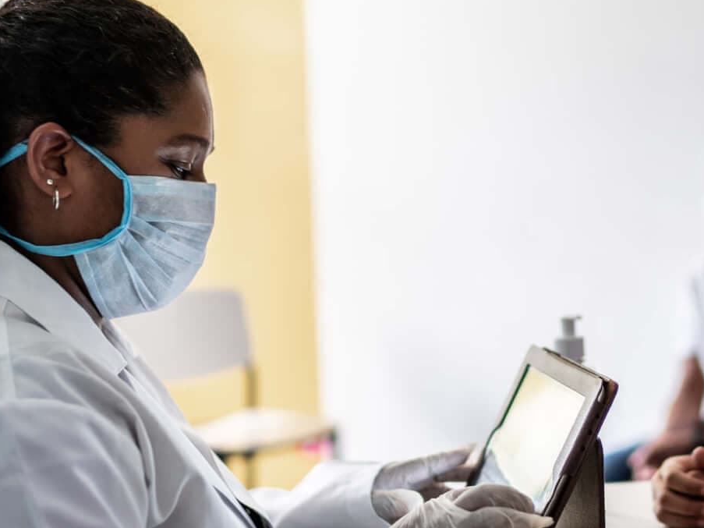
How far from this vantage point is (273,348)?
437 centimetres

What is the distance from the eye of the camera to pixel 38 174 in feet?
4.06

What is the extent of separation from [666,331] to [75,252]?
2133mm

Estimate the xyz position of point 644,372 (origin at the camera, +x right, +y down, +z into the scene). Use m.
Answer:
(0.78, 0.29, 3.15)

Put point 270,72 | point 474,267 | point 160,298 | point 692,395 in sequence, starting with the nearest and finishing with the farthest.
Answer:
point 160,298, point 692,395, point 474,267, point 270,72

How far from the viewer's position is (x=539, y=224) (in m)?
3.42

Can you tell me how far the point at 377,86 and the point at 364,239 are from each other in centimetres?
51

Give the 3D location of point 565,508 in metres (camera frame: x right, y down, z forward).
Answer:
(0.20, 0.23, 1.13)

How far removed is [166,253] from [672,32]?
2.07 metres

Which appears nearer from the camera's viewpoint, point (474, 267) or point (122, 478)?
point (122, 478)

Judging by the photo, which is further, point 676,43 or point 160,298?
point 676,43

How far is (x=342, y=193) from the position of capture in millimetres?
4058

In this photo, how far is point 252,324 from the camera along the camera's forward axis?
446 cm

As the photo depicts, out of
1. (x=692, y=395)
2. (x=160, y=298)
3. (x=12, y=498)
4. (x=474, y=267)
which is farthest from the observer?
(x=474, y=267)

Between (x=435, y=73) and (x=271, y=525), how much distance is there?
98.2 inches

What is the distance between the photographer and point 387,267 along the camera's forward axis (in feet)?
12.8

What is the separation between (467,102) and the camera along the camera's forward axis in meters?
3.60

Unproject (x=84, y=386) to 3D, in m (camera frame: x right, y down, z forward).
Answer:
(-0.24, 0.11, 1.12)

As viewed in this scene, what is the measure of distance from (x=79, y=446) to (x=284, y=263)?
128 inches

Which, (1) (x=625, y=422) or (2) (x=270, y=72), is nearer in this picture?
(1) (x=625, y=422)

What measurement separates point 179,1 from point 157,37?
347cm

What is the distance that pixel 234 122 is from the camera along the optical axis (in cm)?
444

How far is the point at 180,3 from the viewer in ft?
15.2
